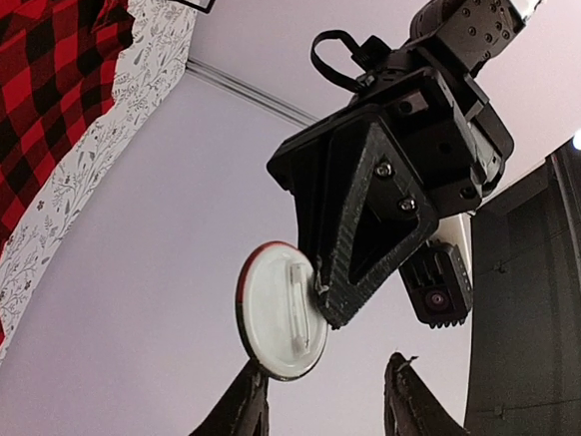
The clothing at (65, 21) closer than 0.2 m to the fingertips? Answer yes or no.
no
